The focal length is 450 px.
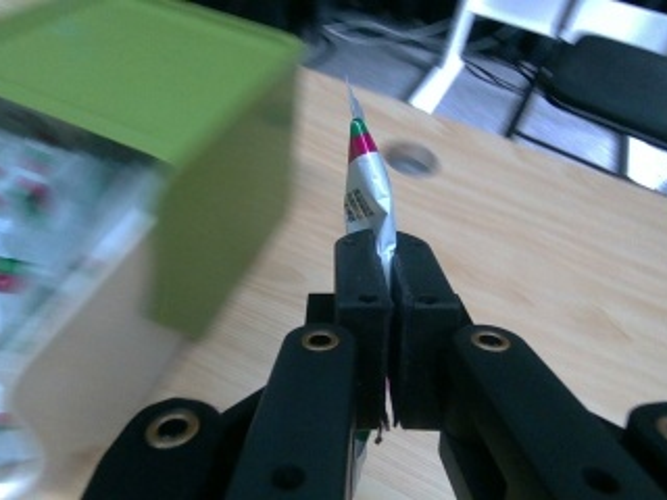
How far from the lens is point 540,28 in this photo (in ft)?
4.93

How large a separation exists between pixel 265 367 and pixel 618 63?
119.6 centimetres

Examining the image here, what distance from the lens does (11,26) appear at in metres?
0.22

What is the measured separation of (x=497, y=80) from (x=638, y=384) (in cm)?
166.3

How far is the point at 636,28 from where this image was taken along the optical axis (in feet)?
4.42

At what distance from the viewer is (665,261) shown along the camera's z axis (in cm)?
35.0

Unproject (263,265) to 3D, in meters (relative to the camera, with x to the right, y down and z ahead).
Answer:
(-0.046, 0.010, 0.301)

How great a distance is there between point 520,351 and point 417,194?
0.31 metres

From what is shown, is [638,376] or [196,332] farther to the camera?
[638,376]

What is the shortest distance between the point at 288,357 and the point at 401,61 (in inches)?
71.59

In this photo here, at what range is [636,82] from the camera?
101.5 centimetres

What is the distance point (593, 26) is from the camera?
138.9cm

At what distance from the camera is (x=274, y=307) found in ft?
0.92

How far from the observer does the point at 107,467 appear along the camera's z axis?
0.05m

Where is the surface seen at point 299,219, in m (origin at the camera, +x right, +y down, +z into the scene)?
(-0.025, -0.022, 0.333)

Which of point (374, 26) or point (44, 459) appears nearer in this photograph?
point (44, 459)

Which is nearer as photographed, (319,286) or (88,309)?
(88,309)

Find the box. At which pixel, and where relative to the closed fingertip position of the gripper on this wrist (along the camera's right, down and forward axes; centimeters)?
(80, 407), offset (-10.4, 5.3, 5.7)
